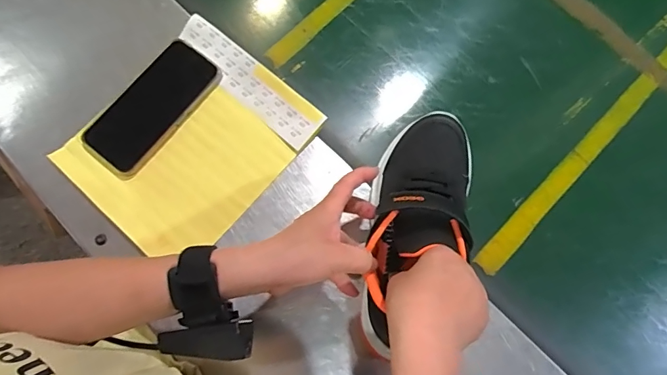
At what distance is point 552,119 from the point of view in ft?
1.728

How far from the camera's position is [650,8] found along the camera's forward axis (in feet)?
1.848

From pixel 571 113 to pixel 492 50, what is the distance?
0.124 m

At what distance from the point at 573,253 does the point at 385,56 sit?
12.67 inches

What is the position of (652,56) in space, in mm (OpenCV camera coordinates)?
(400, -164, 546)

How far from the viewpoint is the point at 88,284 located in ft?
1.047

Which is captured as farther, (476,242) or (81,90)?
(81,90)

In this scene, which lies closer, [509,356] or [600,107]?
[509,356]

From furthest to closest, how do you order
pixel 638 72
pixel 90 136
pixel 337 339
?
pixel 638 72
pixel 90 136
pixel 337 339

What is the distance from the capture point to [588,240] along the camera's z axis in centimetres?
49.6

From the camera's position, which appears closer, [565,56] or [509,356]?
[509,356]

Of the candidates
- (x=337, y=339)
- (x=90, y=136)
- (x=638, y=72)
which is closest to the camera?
(x=337, y=339)

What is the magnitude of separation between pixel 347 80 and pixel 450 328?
13.54 inches

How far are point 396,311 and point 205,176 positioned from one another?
10.94 inches

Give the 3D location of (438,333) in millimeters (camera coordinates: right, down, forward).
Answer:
(70, 98, 292)

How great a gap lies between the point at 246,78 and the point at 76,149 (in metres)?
0.206

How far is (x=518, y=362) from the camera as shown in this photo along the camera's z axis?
0.441m

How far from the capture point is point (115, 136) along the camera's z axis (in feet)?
1.606

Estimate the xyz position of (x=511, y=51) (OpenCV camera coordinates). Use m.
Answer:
(0.224, -0.172, 0.551)

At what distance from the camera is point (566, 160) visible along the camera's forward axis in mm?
517

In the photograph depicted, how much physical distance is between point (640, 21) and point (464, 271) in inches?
18.16

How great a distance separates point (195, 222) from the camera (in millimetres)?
468

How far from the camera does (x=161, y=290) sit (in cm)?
32.4
